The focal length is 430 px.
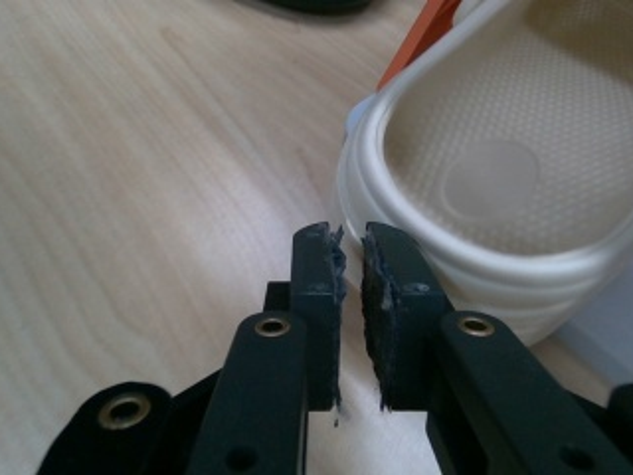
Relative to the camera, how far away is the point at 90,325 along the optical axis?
0.485ft

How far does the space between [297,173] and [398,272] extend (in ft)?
0.37

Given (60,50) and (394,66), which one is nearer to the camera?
(394,66)

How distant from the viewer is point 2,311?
150 mm

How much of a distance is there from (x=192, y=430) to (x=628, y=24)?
0.643 feet

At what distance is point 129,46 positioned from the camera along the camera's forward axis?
0.748ft

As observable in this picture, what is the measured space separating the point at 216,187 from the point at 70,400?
0.09m

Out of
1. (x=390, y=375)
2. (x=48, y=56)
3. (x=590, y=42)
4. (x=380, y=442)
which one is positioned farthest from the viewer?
(x=48, y=56)

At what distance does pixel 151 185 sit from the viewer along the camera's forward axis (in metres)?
0.18

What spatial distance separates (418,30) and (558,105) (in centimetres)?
7.2

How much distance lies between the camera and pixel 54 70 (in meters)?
0.22

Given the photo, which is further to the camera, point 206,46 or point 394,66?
point 206,46

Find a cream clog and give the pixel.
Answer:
(529, 179)

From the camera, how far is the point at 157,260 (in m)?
0.16

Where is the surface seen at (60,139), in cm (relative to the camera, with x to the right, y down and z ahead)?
(-11.6, -4.4, 19.2)

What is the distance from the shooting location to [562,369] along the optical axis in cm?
14.5

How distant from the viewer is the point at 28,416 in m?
0.13

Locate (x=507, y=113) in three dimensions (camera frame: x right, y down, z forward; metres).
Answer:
(0.058, -0.038, 0.131)
